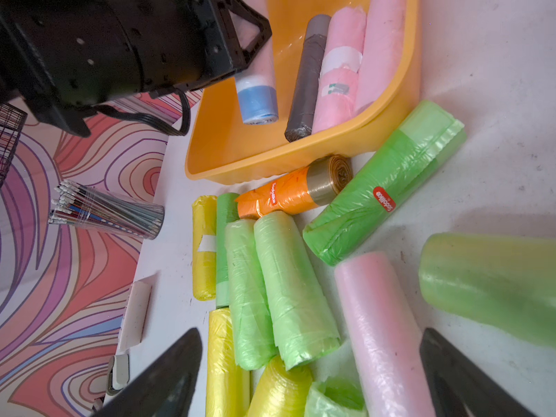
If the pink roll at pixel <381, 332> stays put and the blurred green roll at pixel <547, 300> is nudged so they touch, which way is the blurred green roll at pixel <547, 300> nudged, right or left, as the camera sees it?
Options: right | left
left
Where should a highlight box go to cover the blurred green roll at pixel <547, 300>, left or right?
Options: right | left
right
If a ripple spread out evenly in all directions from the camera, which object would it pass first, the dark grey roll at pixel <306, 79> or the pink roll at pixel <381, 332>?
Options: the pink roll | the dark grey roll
the pink roll
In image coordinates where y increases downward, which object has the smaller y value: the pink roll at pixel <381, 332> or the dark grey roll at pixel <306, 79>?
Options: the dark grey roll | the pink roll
the dark grey roll
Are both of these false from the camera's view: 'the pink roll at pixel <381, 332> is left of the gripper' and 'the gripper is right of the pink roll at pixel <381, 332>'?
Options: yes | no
yes
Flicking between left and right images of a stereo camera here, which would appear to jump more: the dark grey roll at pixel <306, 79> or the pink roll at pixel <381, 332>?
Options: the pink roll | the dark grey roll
the pink roll
